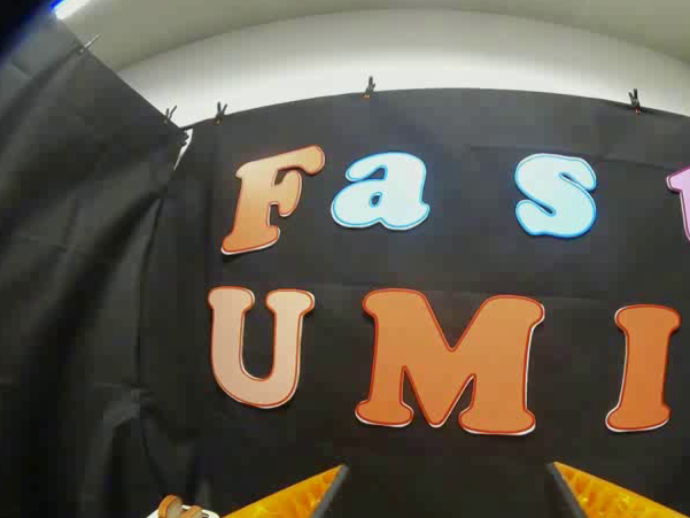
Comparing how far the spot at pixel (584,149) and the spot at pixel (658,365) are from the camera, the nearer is the spot at pixel (658,365).
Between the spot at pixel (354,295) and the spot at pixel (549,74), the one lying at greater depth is the spot at pixel (549,74).
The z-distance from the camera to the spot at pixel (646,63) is 108.4 cm.
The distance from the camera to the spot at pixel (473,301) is 71.8 cm.
